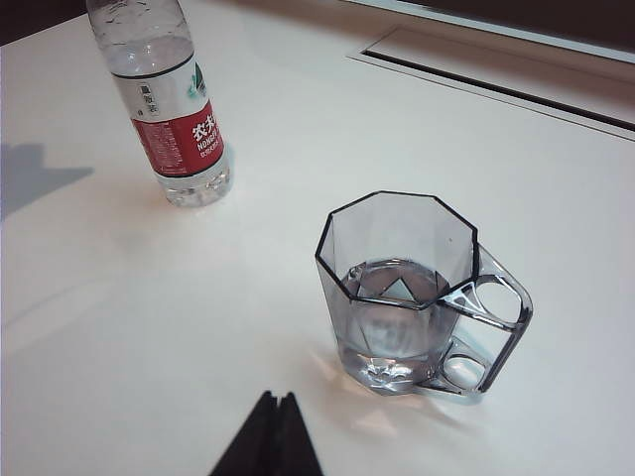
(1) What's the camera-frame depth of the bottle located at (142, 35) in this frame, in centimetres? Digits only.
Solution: 29.9
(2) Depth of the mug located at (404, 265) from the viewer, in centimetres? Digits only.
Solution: 27.6
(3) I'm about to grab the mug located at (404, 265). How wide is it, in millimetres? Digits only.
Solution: 94
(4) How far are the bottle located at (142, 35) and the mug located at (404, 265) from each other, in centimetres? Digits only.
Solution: 22.7
